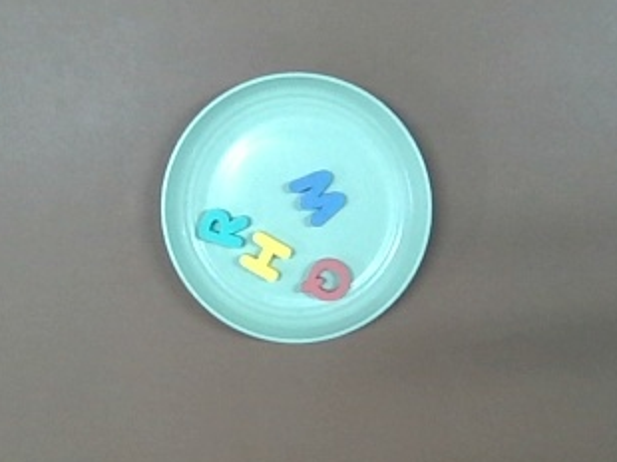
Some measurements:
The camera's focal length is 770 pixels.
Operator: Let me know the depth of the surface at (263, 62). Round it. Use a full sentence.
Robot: The surface at (263, 62) lies at roughly 23 in from the camera.
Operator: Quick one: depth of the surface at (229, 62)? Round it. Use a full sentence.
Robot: The surface at (229, 62) is at a depth of 23 in.
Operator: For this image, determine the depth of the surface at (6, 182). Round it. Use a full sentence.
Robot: Relative to the camera, the surface at (6, 182) sits at a depth of 23 in.
